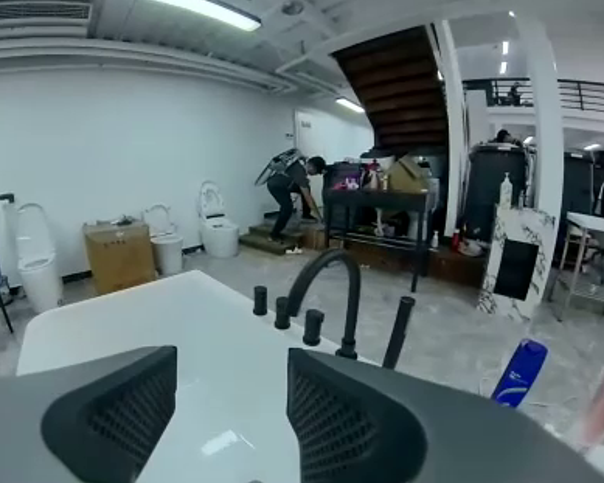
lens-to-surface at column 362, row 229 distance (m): 2.82
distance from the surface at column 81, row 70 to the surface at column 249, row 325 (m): 3.23
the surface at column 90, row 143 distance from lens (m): 1.79
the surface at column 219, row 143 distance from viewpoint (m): 3.17
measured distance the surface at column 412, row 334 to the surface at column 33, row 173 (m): 3.72
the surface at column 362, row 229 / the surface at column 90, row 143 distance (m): 3.30
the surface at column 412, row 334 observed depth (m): 1.57
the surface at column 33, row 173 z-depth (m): 1.34
